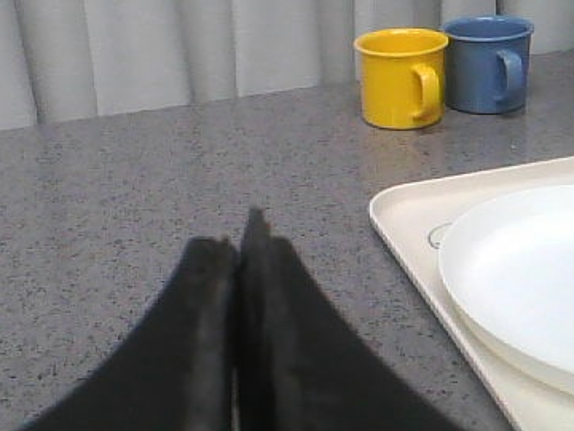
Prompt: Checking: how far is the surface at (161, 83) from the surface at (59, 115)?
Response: about 105 millimeters

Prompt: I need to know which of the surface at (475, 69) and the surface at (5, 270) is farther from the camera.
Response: the surface at (475, 69)

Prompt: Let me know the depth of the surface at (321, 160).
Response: about 622 millimeters

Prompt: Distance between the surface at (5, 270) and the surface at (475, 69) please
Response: about 412 millimeters

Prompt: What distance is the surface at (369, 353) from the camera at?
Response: about 88 millimeters

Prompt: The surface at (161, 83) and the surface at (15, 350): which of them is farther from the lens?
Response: the surface at (161, 83)

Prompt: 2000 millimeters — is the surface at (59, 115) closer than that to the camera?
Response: yes

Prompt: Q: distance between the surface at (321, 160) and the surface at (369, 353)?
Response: about 538 millimeters

